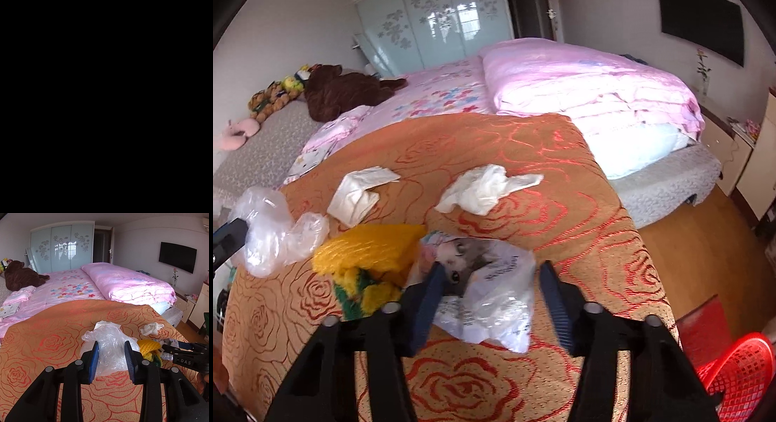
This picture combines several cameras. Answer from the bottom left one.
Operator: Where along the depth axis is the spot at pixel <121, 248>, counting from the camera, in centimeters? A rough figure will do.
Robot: 312 centimeters
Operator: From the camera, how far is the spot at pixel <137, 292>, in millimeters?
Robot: 708 millimeters
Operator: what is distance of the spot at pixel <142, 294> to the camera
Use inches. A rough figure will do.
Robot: 29 inches
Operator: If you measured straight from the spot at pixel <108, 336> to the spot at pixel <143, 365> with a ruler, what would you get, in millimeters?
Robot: 61 millimeters
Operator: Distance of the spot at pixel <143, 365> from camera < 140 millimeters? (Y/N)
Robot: Y
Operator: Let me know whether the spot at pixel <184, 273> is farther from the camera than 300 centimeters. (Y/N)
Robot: N
